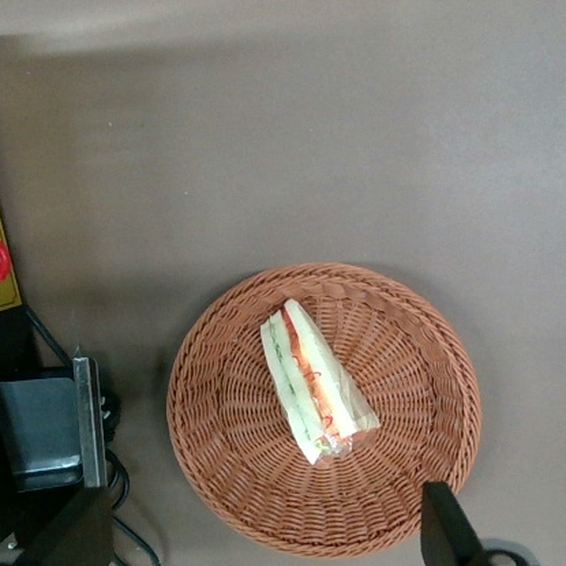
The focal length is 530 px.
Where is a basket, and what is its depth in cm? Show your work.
Pixel: (352, 508)
Opposite edges: (218, 513), (428, 303)
Apparent span = sqrt((428 - 218)^2 + (513 - 303)^2) = 297 px
Actual span ≈ 28.8 cm
Depth = focal length * actual span / apparent span = 530 * 28.8 / 297 = 51.4 cm
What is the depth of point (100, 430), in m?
0.49
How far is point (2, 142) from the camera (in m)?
0.51
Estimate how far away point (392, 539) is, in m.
0.52
